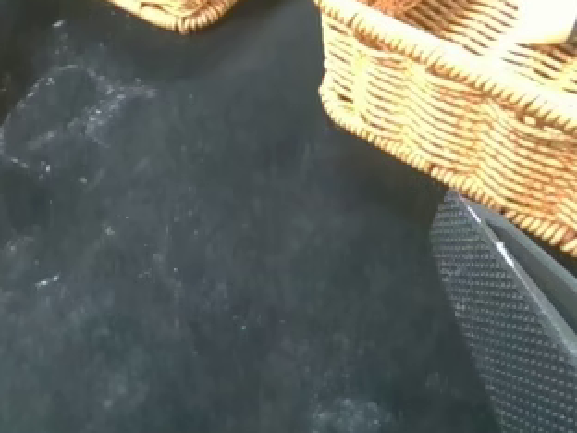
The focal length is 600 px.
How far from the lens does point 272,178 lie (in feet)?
0.900

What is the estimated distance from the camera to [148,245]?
0.863ft

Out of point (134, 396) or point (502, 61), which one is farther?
point (502, 61)

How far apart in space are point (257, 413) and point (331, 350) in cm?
3.6

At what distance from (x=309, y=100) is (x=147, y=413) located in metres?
0.162

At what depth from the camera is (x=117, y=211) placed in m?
0.275

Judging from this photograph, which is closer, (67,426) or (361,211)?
(67,426)

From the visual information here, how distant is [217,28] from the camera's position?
0.330m

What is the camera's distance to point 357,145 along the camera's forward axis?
0.279 metres

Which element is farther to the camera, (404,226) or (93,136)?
(93,136)

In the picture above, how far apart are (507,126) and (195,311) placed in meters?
0.131

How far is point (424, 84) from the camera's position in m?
0.225

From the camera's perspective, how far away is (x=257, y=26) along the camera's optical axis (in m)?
0.326

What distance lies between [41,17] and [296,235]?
0.755 ft

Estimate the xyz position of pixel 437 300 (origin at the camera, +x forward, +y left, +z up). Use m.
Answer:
(0.237, -0.054, -0.032)

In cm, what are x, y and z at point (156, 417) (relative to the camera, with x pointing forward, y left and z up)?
(22.2, 5.0, -7.6)

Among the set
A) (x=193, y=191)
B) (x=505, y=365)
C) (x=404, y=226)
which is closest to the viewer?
(x=505, y=365)

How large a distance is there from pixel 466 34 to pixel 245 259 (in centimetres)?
14.8

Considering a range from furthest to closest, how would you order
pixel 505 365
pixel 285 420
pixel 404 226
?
pixel 404 226 → pixel 285 420 → pixel 505 365

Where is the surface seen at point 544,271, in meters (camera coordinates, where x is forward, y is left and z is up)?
(0.107, -0.041, -0.009)

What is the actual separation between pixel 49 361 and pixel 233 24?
0.202 meters

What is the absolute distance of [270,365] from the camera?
0.752ft

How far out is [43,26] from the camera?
0.354 meters
